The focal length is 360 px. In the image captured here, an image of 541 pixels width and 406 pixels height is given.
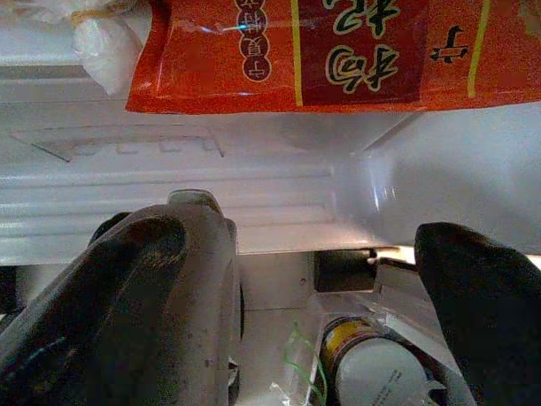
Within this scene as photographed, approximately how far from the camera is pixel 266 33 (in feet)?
0.37

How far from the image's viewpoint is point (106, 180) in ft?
1.39

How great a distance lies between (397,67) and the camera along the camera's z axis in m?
0.12

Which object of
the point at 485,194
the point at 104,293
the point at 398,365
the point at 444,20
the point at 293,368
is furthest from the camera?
the point at 293,368

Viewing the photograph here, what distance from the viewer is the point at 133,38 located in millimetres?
120

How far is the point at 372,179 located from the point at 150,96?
343mm

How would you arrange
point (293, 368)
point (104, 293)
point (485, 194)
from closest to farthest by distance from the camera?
point (104, 293) → point (485, 194) → point (293, 368)

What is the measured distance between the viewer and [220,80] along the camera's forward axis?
122mm

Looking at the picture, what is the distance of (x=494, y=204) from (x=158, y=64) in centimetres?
22.7

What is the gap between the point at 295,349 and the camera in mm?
559

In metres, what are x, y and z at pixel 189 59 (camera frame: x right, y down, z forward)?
(-0.028, -0.049, 0.121)

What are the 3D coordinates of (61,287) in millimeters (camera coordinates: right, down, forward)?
(-36, 14, 61)

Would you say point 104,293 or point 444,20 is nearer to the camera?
point 104,293

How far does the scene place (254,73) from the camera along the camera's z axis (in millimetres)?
120

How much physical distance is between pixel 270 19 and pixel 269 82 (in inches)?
0.77

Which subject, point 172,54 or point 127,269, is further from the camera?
point 172,54

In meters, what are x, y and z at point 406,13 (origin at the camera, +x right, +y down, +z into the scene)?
(0.042, -0.058, 0.108)

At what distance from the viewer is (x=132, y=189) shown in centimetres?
42.5

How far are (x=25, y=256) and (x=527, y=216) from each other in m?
0.49

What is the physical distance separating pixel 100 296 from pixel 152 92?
0.09 metres

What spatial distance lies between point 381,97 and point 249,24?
5.0 cm

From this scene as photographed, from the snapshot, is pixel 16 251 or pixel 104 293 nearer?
pixel 104 293

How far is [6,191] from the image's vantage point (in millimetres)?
423
